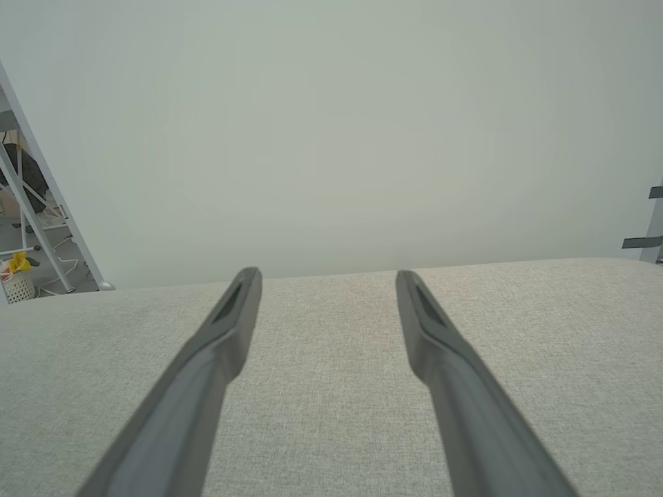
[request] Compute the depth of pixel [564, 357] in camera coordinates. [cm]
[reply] Approximately 29.6 centimetres.
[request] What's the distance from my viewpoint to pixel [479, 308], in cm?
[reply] I'd say 37.4 centimetres.
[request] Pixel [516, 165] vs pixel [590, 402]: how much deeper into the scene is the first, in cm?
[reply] Close to 32.4 centimetres.
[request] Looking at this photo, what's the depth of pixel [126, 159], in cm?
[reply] I'd say 68.3 centimetres.
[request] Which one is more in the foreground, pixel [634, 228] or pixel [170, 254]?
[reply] Closer: pixel [634, 228]
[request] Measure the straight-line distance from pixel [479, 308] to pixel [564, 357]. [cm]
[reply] I'd say 9.2 centimetres.
